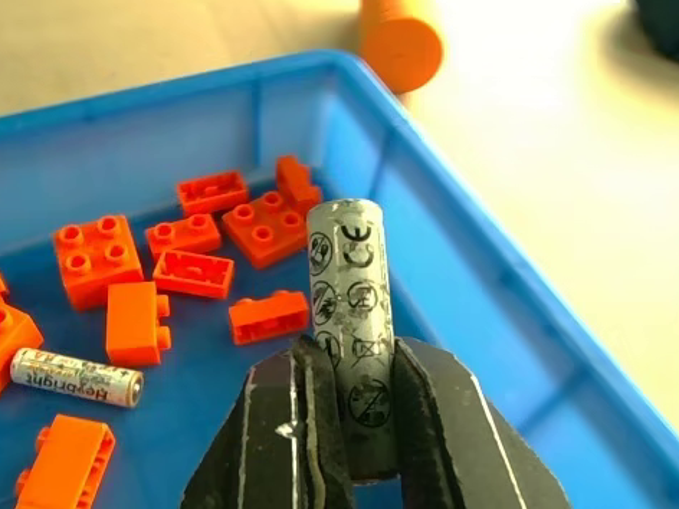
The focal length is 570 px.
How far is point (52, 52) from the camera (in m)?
0.337
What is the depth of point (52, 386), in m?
0.200
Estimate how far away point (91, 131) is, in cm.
21.6
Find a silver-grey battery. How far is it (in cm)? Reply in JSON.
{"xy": [350, 288], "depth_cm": 9.5}
